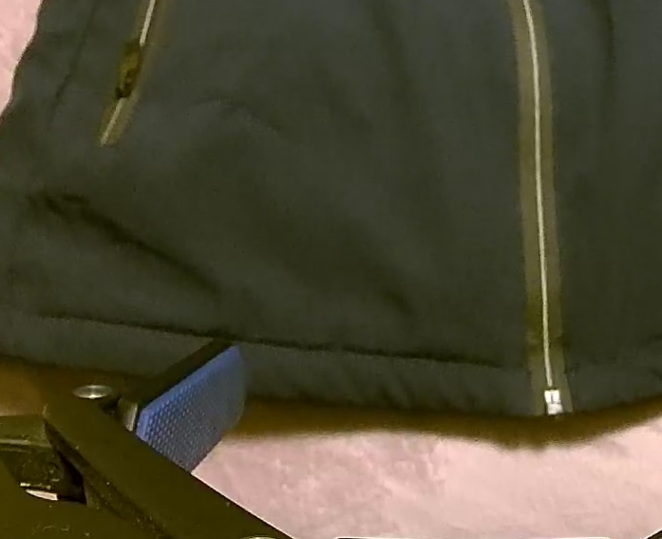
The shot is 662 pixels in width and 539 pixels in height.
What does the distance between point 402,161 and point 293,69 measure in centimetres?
6.0

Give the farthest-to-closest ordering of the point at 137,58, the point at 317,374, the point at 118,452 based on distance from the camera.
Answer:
1. the point at 137,58
2. the point at 317,374
3. the point at 118,452

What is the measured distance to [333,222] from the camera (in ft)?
0.865

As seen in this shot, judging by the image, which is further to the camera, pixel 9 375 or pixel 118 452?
pixel 9 375

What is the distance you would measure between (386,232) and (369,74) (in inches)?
2.67

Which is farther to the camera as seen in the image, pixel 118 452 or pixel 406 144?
pixel 406 144

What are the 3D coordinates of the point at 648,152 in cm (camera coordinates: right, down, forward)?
(13.5, -4.9, 27.9)

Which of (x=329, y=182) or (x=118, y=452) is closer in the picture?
(x=118, y=452)

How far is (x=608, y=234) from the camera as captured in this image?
0.273 m

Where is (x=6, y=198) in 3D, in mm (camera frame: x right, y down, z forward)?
(-133, -24, 267)

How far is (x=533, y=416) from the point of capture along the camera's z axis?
0.260 m

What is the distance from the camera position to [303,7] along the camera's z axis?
11.79 inches

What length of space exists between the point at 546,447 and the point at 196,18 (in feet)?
0.769

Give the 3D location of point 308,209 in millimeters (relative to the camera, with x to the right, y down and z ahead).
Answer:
(-9, -22, 265)

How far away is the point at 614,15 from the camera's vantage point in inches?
11.85

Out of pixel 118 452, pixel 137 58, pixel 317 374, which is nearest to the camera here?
pixel 118 452

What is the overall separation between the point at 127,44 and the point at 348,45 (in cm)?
10.0

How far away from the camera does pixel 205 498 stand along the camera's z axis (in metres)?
0.078

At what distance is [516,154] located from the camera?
279 millimetres

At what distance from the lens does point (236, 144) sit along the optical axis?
0.272 meters

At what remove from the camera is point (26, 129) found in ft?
0.911

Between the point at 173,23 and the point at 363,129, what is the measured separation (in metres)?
0.105

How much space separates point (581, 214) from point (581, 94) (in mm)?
56
